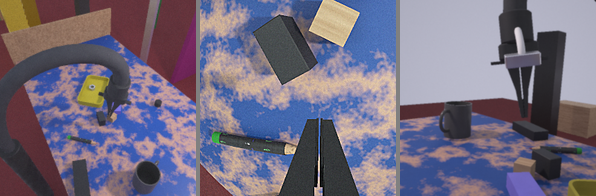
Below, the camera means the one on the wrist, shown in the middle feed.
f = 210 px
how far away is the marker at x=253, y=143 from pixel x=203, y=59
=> About 12.8 centimetres
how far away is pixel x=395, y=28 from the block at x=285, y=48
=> About 11.3 centimetres
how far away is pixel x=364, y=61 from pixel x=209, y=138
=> About 24.7 centimetres
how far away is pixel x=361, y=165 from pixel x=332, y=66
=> About 13.1 centimetres
